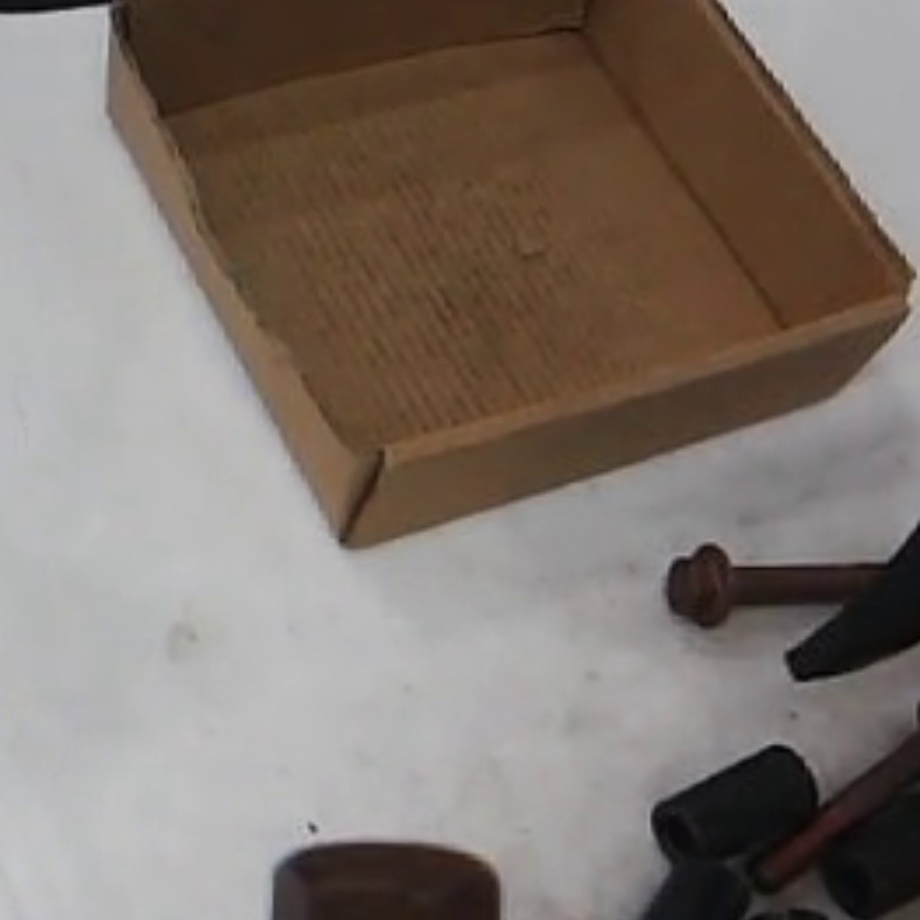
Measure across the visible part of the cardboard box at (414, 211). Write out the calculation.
Real size ≈ 16.5 cm
Endpoints: (202, 280), (781, 93)
Apparent size = √((781 - 202)² + (280 - 93)²) = 608 px
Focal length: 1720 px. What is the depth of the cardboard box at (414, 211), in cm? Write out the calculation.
Depth = focal length × real size / apparent size = 1720 × 16.5 / 608 = 46.7 cm
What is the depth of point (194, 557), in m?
0.400
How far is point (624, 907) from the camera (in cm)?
37.6
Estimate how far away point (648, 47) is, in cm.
49.2
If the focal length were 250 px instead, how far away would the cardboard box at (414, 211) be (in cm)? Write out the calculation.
Depth = focal length × real size / apparent size = 250 × 16.5 / 608 = 6.8 cm
